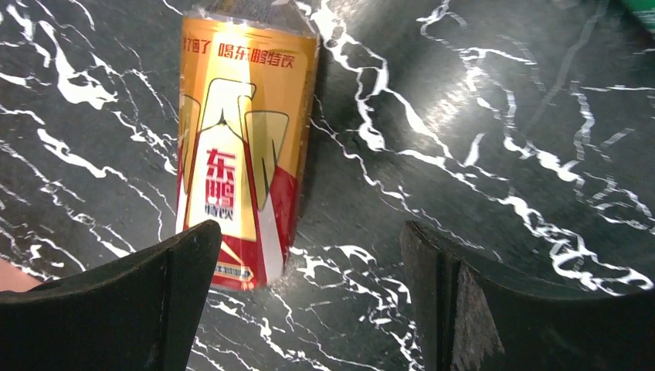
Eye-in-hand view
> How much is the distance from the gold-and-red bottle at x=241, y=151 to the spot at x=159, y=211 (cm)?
Around 13.5 cm.
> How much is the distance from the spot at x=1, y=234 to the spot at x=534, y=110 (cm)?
Around 41.2 cm.
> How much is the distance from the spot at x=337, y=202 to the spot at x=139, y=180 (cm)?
Around 14.5 cm.
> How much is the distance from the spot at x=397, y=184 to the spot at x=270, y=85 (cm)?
Around 11.2 cm.
